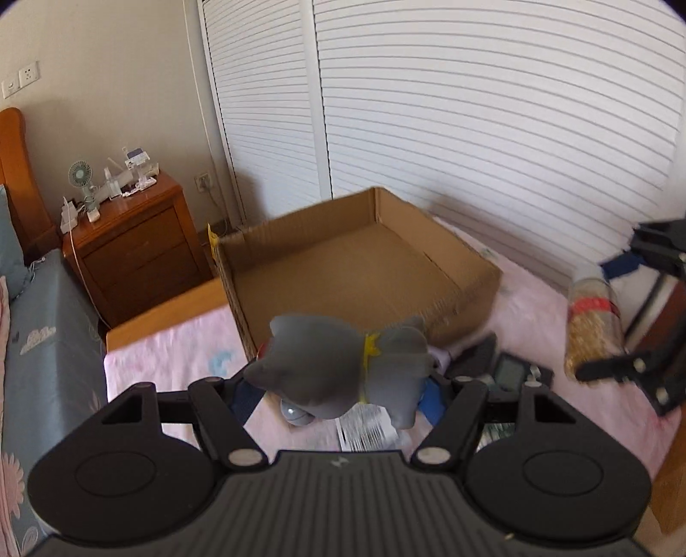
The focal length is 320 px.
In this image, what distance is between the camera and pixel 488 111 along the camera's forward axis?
1.412 ft

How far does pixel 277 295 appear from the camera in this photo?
0.395 meters

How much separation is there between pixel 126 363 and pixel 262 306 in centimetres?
20.2

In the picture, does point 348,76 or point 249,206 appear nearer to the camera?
point 348,76

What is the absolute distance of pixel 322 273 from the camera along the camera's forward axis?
0.418m

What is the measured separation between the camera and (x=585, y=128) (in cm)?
32.0

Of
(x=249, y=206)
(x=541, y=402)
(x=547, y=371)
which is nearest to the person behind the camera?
(x=541, y=402)

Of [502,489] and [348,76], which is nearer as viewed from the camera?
[502,489]

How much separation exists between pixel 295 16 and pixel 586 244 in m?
0.833

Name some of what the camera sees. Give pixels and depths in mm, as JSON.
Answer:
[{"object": "black timer", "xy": [510, 371], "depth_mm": 288}, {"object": "wooden nightstand", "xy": [129, 244], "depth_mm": 909}, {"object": "grey toy animal", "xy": [343, 369], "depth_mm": 119}, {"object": "open cardboard box", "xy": [356, 266], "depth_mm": 421}]

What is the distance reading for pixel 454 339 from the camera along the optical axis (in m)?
0.319

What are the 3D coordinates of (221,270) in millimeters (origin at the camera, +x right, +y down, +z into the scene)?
(-136, -20, 349)

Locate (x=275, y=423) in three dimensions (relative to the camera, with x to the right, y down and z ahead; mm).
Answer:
(-61, 130, 282)

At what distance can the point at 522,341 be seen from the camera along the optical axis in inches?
12.48

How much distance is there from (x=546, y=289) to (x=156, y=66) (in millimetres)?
1522

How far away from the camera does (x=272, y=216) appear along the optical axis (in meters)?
1.322

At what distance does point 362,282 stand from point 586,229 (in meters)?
0.390

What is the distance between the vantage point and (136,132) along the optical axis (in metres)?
1.041
